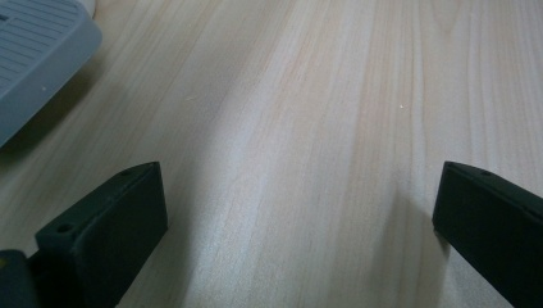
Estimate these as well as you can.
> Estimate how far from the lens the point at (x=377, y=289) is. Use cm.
Close to 8.8cm.
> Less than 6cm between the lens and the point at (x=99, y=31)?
no
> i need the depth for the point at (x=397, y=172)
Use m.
0.106m.
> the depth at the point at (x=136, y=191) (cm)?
7.2cm from the camera.
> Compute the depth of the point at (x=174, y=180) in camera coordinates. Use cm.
I'd say 10.4cm.
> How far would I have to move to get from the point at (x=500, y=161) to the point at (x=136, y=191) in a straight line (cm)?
About 13.0cm apart.
